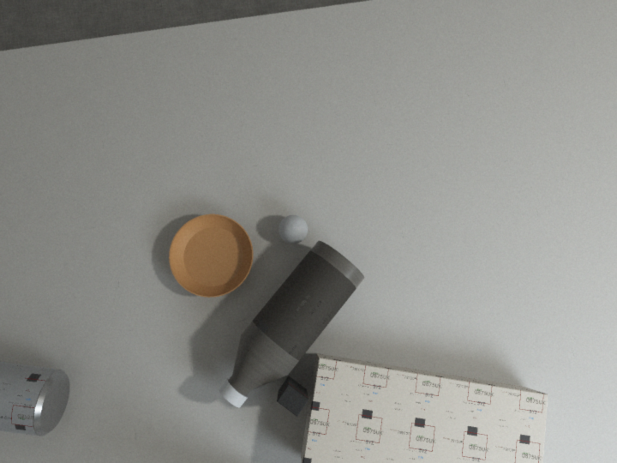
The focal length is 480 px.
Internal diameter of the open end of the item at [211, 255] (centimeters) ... 9.3
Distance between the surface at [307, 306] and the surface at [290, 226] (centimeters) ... 9.7
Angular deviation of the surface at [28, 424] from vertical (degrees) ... 59
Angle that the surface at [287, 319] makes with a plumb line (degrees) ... 82
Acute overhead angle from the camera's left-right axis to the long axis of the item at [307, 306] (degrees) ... 51
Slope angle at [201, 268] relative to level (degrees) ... 0
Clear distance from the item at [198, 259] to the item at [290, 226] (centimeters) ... 3.4
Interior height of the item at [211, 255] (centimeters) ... 1.5
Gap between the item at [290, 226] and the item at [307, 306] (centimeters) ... 1.7
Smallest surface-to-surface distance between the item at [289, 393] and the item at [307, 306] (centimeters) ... 0.5
